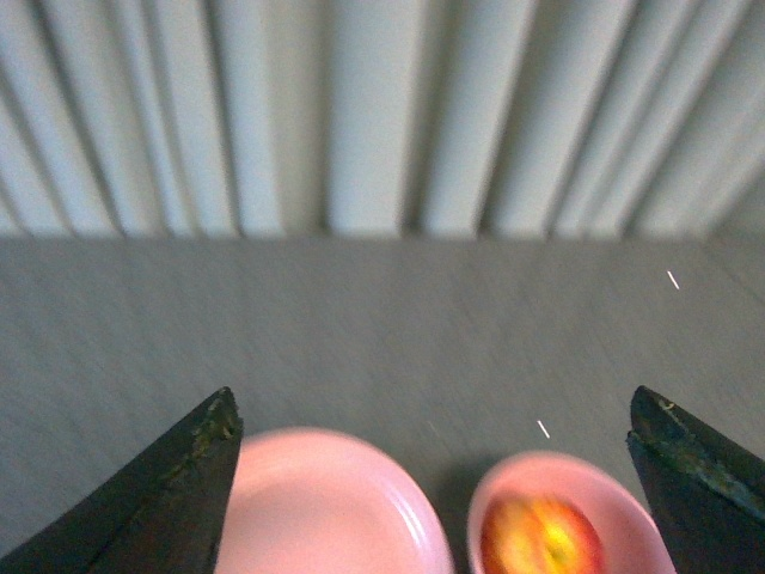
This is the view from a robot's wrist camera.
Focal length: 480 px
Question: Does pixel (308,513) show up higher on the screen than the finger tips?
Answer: no

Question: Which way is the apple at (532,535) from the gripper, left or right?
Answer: right

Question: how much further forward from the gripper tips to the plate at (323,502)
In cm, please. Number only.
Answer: 15.1

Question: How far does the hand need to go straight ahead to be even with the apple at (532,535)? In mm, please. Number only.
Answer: 103

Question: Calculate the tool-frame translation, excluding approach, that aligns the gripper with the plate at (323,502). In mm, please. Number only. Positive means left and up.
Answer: [52, -242]

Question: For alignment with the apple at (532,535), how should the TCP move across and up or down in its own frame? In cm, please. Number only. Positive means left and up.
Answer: [-8.5, -20.9]

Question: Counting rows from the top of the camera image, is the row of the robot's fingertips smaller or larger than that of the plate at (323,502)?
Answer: smaller

